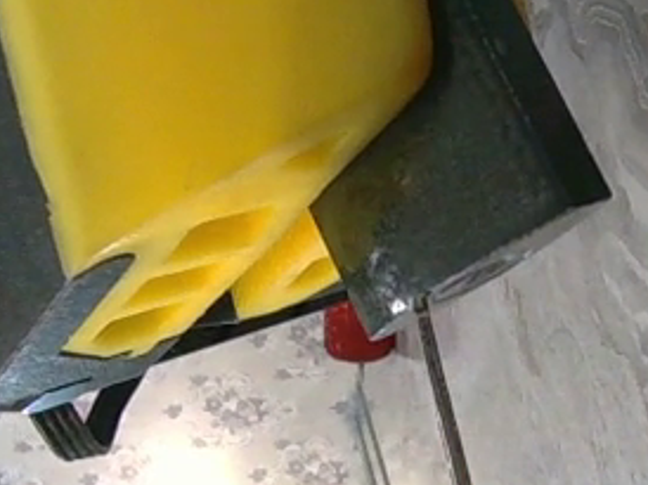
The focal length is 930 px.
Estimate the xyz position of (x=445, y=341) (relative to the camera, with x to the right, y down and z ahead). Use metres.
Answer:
(0.053, 0.043, 0.396)

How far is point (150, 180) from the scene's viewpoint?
0.243 feet

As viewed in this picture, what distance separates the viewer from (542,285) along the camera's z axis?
25.4cm

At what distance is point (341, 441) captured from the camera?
73.3 cm

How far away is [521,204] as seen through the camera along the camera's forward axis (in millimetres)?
80

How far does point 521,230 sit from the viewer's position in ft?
0.26

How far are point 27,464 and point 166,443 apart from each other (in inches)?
3.91

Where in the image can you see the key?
(455, 427)

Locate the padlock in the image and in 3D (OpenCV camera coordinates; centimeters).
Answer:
(478, 136), at (1.4, -0.9, 8.2)

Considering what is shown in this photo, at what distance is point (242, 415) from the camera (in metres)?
0.72

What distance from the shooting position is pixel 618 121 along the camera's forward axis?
0.650 ft

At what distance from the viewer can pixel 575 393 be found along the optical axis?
22.5 cm

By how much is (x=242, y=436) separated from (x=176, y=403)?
0.06 metres

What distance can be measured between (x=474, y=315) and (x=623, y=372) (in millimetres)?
149

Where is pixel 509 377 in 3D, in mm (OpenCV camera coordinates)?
(59, 43, 290)
